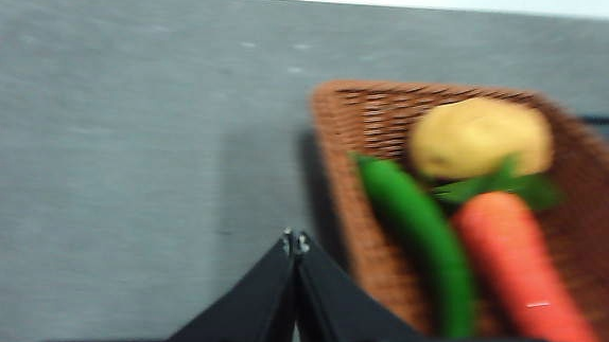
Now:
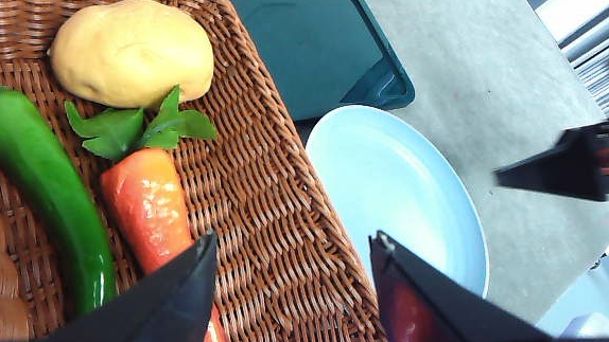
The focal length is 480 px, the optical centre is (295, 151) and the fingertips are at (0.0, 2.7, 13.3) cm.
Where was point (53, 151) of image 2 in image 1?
[416, 195]
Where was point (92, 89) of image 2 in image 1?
[442, 161]
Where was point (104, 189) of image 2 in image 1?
[458, 224]
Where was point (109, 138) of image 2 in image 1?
[460, 190]
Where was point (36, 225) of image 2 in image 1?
[406, 257]
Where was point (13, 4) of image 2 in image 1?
[382, 118]
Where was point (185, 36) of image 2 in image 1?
[517, 116]
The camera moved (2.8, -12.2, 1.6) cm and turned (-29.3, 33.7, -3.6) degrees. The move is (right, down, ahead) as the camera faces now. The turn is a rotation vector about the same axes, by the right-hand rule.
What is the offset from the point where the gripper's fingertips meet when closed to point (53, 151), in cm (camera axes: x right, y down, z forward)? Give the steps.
Same point in image 1: (416, 195)
Lens distortion: small
Corrected for the turn = (416, 195) rotated by (29.3, -33.7, 3.6) degrees = (121, -76)
Disparity in y = -76 - 151 = -227 px
Pixels from centre = -76 - 151 = -227 px
Depth = (focal length * move down - pixels from centre * move ahead) / disparity = (480 * (-12.2) - (-227) * 1.6) / (-227) = (-5856 - (-363.2)) / (-227) = -5492.8 / (-227) = 24.2 cm
Right of the camera = (x - centre x) * depth / focal length = (53 - 295) * 24.2 / 480 = -12.2 cm
Down from the camera = (y - centre y) * depth / focal length = (151 - 151) * 24.2 / 480 = 0.0 cm
Offset = (right, down, depth) - fingertips = (-12.2, 0.0, 24.2) - (0.0, 2.7, 13.3) = (-12.2, -2.7, 10.9) cm
Between the fingers? no
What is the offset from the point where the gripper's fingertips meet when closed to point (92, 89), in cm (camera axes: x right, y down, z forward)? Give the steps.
Same point in image 1: (442, 161)
Lens distortion: small
Corrected for the turn = (442, 161) rotated by (29.3, -33.7, 3.6) degrees = (152, -112)
Disparity in y = -112 - 89 = -201 px
Pixels from centre = -112 - 151 = -263 px
Depth = (focal length * move down - pixels from centre * move ahead) / disparity = (480 * (-12.2) - (-263) * 1.6) / (-201) = (-5856 - (-420.8)) / (-201) = -5435.2 / (-201) = 27.0 cm
Right of the camera = (x - centre x) * depth / focal length = (92 - 295) * 27.0 / 480 = -11.4 cm
Down from the camera = (y - centre y) * depth / focal length = (89 - 151) * 27.0 / 480 = -3.5 cm
Offset = (right, down, depth) - fingertips = (-11.4, -3.5, 27.0) - (0.0, 2.7, 13.3) = (-11.4, -6.2, 13.7) cm
Between the fingers? no
